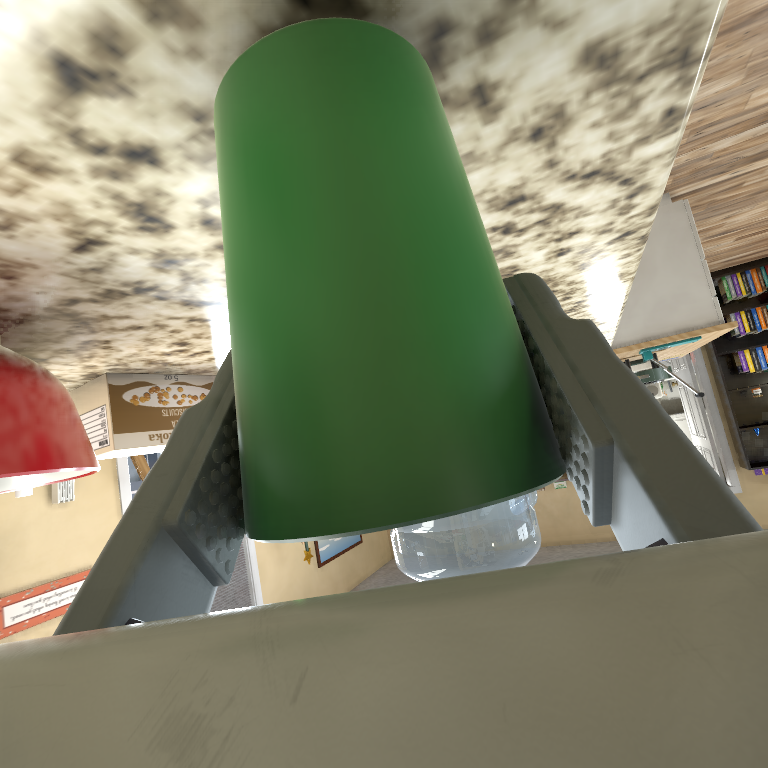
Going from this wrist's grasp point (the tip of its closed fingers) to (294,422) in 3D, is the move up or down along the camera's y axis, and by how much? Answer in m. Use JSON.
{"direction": "down", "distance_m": 0.024}

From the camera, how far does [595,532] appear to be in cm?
479.2

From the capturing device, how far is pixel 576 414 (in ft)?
0.258

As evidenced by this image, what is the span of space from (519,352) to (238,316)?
60mm

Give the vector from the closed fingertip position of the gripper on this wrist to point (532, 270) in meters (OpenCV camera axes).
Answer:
(0.113, -0.070, 0.201)

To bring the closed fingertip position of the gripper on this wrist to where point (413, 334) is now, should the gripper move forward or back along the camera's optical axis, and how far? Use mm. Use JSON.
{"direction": "back", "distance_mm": 64}

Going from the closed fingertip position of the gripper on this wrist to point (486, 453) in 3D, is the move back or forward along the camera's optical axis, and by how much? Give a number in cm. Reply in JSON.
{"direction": "back", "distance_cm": 6.7}

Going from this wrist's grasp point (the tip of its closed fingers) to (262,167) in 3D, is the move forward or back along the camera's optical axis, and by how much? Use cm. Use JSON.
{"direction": "back", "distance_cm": 5.3}

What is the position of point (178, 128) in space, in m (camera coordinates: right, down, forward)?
(-0.065, -0.081, 0.143)

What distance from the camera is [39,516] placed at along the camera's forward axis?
235.2cm

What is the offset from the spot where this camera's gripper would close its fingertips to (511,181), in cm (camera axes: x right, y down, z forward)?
(5.9, -7.8, 6.7)

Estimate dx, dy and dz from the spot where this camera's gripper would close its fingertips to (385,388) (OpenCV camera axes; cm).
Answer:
(0.0, 1.8, -6.7)

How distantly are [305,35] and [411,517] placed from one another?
99 millimetres

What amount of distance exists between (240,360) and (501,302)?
0.056 metres

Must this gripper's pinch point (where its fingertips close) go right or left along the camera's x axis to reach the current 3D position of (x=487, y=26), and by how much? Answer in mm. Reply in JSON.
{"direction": "right", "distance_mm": 29}

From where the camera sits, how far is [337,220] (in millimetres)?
85

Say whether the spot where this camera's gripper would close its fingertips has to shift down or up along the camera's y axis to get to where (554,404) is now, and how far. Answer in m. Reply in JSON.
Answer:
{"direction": "down", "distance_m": 0.021}

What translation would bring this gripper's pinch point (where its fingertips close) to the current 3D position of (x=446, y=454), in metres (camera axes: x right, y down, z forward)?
(0.010, 0.029, -0.069)

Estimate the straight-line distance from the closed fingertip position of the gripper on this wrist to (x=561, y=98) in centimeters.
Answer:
10.8

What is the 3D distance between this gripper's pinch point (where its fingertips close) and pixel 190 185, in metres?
0.098
